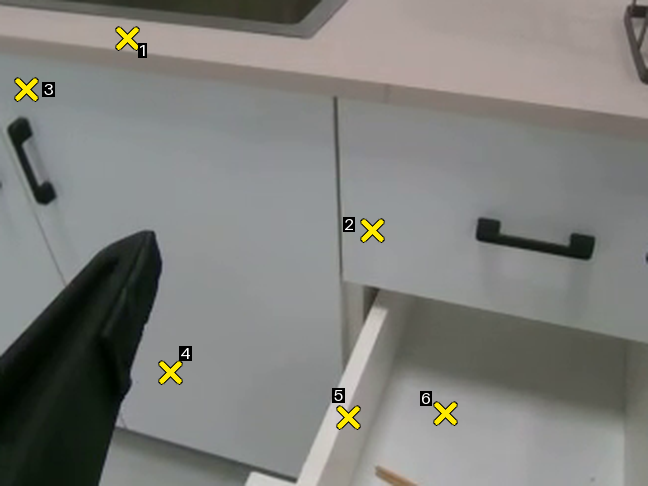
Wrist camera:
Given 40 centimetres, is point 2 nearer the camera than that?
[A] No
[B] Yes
[A]
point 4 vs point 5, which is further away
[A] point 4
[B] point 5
[A]
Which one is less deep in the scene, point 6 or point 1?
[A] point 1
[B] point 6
[A]
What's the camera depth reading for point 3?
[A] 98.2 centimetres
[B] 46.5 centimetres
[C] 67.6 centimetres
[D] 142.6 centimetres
[C]
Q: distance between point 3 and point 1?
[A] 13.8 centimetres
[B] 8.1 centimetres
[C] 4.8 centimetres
[A]
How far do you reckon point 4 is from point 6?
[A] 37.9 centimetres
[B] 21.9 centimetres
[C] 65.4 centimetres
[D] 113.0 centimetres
[A]
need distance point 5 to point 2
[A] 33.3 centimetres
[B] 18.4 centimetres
[B]
